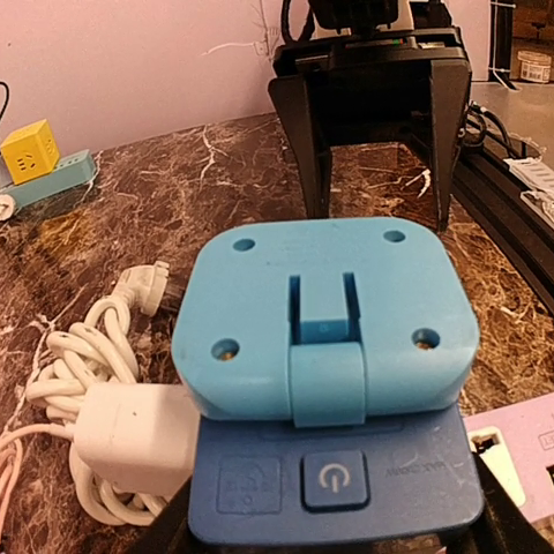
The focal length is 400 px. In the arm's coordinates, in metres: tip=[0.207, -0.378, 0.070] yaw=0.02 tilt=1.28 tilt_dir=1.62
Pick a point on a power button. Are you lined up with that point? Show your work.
Power button: at (334, 476)
Going straight down, the gripper lands at: (317, 488)
Gap right in the picture ~ 0.006 m
Gap up in the picture ~ -0.006 m (measured parallel to the ground, though from here the point appears above the landing spot)
Picture right, in the arm's axes = (cos(yaw), sin(yaw)) = (cos(0.02), sin(0.02)) = (1.000, 0.020)
Picture up, in the arm's axes = (-sin(yaw), cos(yaw)) = (-0.020, 1.000)
Move = gap right * picture right + gap up * picture up = 0.006 * (1.000, 0.020) + (-0.006) * (-0.020, 1.000) = (0.006, -0.006) m
Goal = tip + move = (0.207, -0.378) + (0.006, -0.006) = (0.213, -0.384) m
Length of the move = sqrt(0.006**2 + (-0.006)**2) = 0.008 m
Lined up (within 0.02 m)? 0.008 < 0.02, so yes
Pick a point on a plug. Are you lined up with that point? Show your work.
Plug: at (136, 432)
Going straight down, the gripper lands at: (317, 488)
Gap right in the picture ~ -0.048 m
Gap up in the picture ~ 0.011 m
Picture right, in the arm's axes = (cos(yaw), sin(yaw)) = (cos(0.02), sin(0.02)) = (1.000, 0.020)
Picture up, in the arm's axes = (-sin(yaw), cos(yaw)) = (-0.020, 1.000)
Move = gap right * picture right + gap up * picture up = -0.048 * (1.000, 0.020) + 0.011 * (-0.020, 1.000) = (-0.048, 0.010) m
Goal = tip + move = (0.207, -0.378) + (-0.048, 0.010) = (0.159, -0.368) m
Length of the move = sqrt((-0.048)**2 + 0.010**2) = 0.049 m
Lined up (within 0.02 m)? 0.049 >= 0.02, so no
